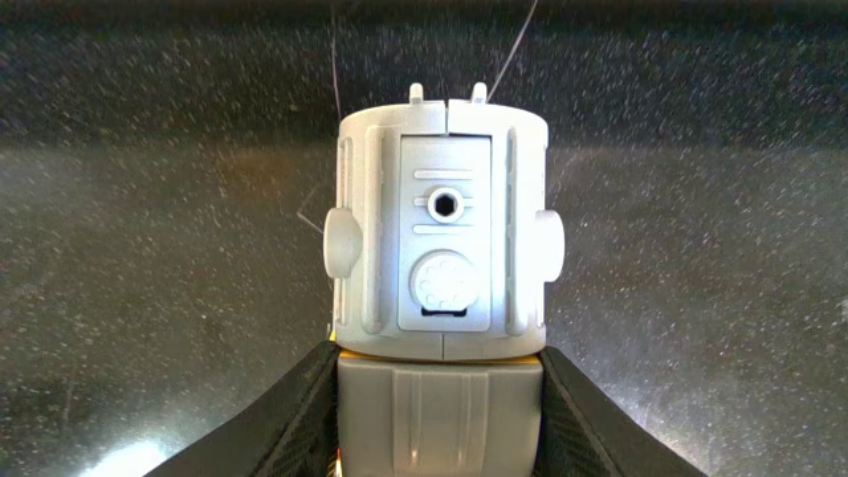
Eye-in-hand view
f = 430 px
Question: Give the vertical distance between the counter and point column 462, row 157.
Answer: 14 cm

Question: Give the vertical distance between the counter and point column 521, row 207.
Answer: 14 cm

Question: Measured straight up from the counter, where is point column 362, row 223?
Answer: 13 cm

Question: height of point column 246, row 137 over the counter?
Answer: 0 cm

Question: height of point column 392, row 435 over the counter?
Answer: 13 cm

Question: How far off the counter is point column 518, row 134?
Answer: 14 cm

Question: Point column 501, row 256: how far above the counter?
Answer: 14 cm

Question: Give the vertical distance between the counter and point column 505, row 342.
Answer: 13 cm

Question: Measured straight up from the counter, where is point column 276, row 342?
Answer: 0 cm

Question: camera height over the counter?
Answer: 22 cm

